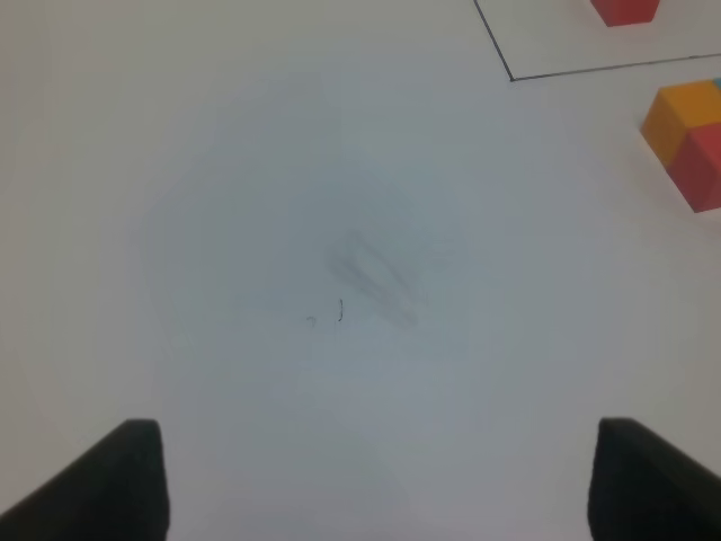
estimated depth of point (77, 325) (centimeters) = 40.1
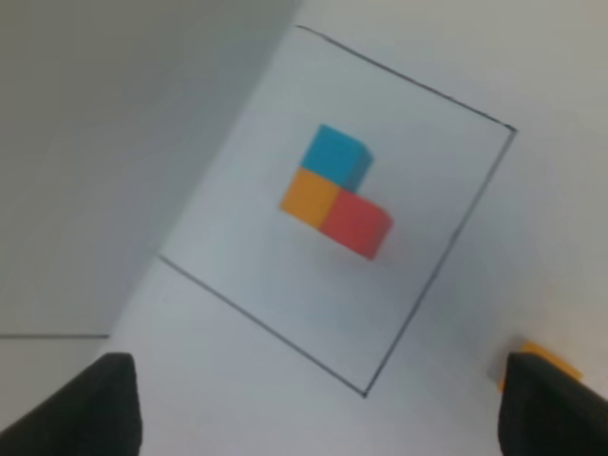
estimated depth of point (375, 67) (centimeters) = 50.3
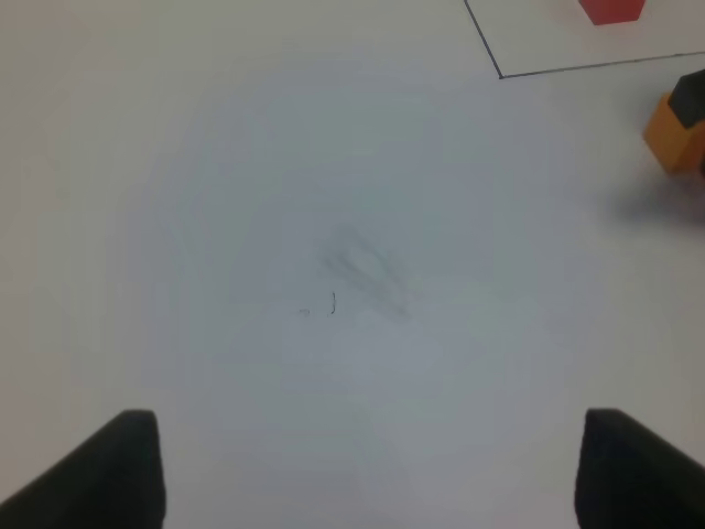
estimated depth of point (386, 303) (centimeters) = 40.9
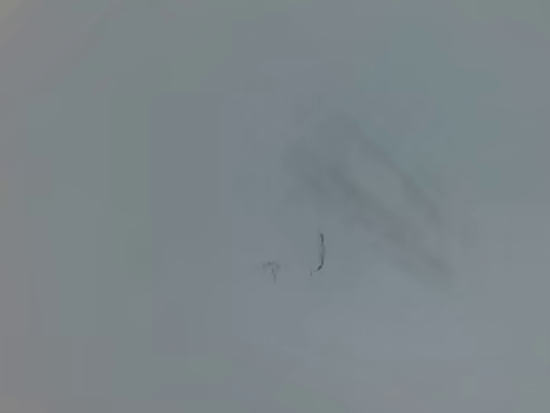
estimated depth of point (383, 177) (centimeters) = 42.5
